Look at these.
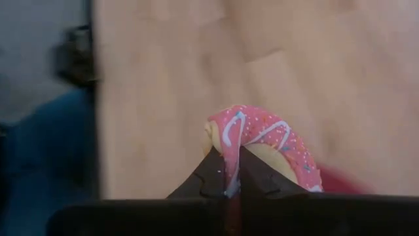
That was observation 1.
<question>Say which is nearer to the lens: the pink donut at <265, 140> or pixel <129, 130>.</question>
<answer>pink donut at <265, 140></answer>
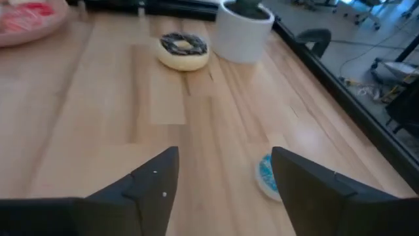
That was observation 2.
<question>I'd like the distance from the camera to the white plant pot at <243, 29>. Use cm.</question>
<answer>33.1</answer>
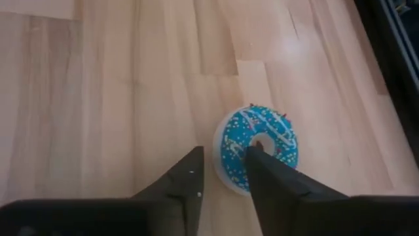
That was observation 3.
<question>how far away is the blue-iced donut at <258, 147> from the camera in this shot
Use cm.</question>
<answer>10.7</answer>
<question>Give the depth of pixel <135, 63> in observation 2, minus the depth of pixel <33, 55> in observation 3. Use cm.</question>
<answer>20.8</answer>
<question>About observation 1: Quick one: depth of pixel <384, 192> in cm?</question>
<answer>18.0</answer>
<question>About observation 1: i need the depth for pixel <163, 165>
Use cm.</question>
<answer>23.9</answer>
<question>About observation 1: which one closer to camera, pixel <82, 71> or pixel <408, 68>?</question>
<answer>pixel <408, 68></answer>
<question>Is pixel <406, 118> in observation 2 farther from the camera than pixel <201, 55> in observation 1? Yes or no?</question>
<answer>Yes.</answer>
